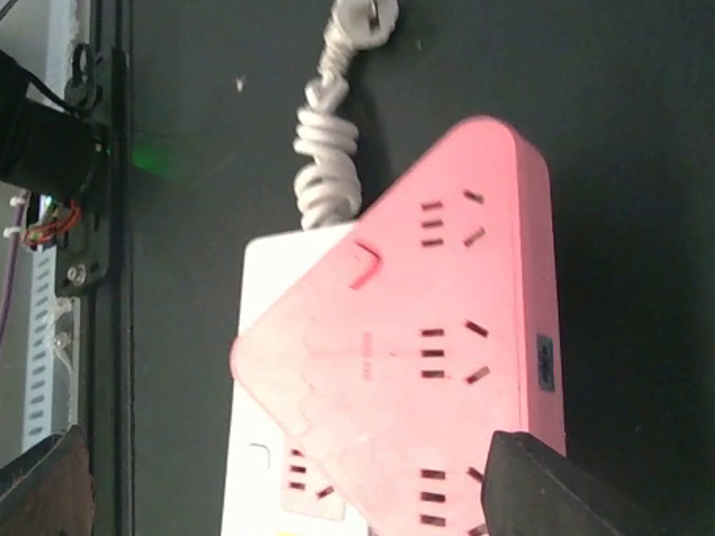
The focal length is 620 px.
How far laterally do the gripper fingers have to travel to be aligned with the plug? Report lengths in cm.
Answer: 3.9 cm to the right
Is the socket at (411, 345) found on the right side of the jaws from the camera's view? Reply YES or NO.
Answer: YES
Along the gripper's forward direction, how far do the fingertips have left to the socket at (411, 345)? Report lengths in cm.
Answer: 9.1 cm
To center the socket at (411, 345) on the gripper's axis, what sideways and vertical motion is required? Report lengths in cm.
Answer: 4.0 cm to the right; 3.9 cm down
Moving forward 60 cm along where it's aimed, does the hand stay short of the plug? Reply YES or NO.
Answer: NO
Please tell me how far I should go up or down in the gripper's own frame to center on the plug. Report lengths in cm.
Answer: 4.9 cm up
